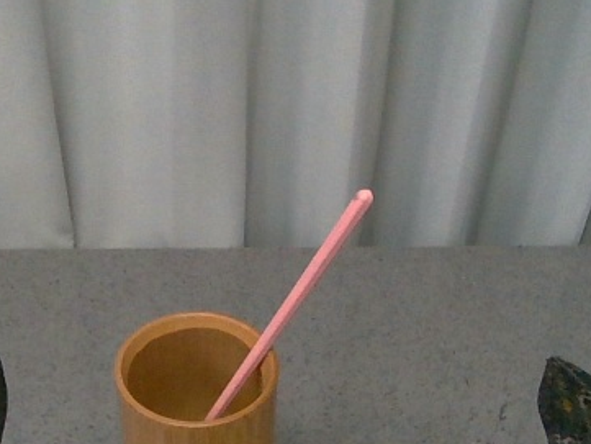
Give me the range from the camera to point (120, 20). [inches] 21.1 inches.
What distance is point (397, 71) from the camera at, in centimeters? 64.4 centimeters.
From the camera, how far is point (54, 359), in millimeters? 488 millimeters.
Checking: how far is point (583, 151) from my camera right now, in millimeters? 670 millimeters.
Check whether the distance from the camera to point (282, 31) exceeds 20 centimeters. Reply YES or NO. YES.
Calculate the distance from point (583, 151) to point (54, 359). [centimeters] 52.7 centimeters.
